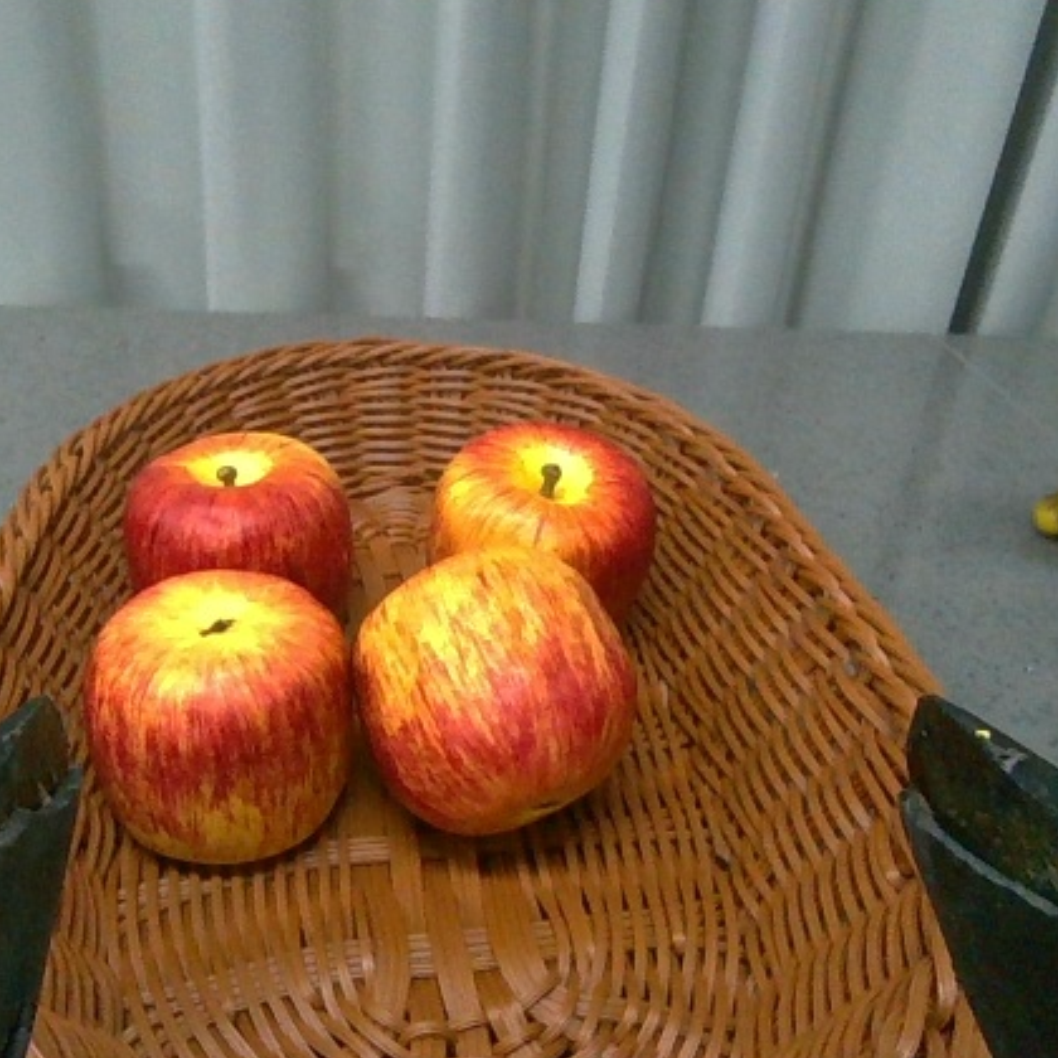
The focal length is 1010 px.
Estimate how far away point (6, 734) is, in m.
0.09
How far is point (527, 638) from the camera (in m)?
0.23
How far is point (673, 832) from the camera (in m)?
0.27
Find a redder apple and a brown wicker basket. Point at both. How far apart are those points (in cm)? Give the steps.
Redder apple: at (215, 676), depth ≈ 22.9 cm
Brown wicker basket: at (714, 925), depth ≈ 24.1 cm
Difference in the image plane ≈ 13.4 cm
Depth difference = 24.1 − 22.9 = 1.2 cm
Distance = √(difference in the image plane² + depth difference²) = √(13.4² + 1.2²) = 13.5 cm
